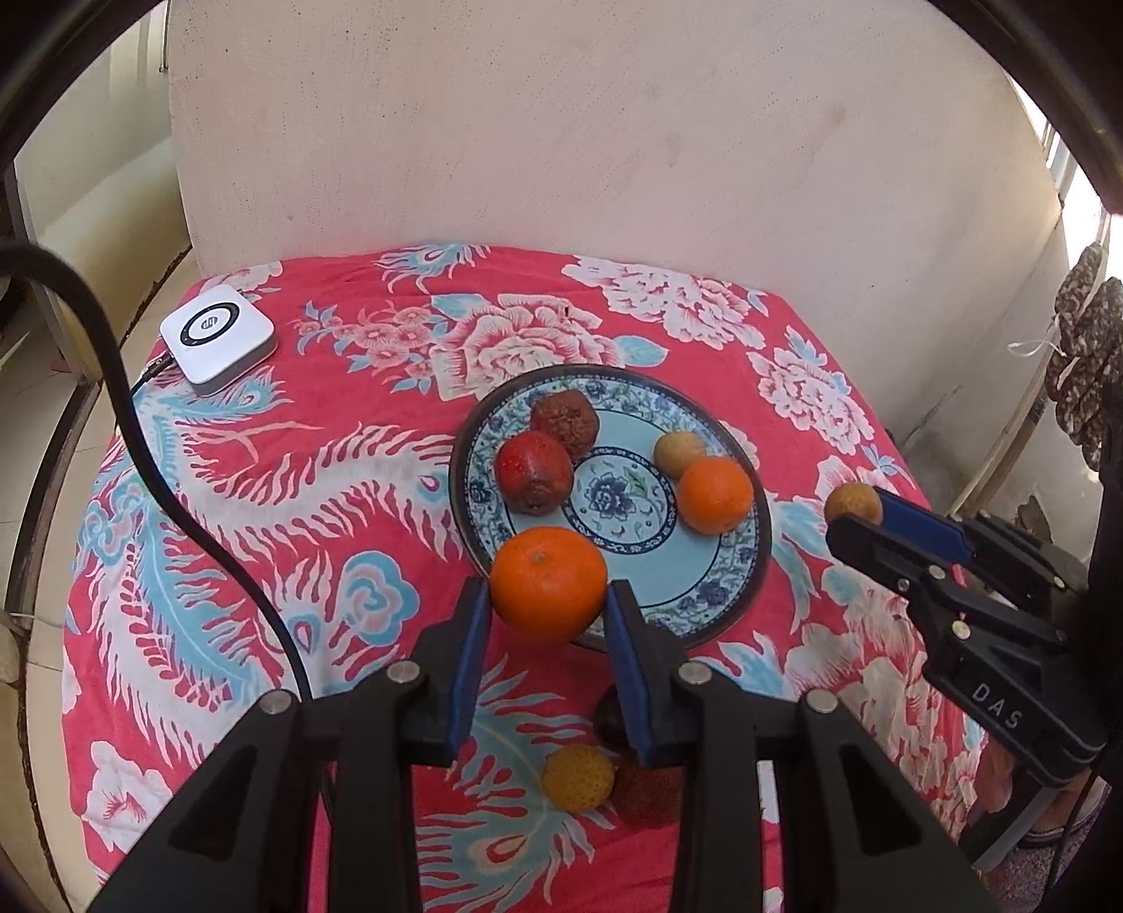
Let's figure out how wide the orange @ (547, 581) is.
It's about 0.032 meters across.
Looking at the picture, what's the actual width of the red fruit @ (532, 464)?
My estimate is 0.029 meters.
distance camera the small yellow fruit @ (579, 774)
It's 0.108 meters away.
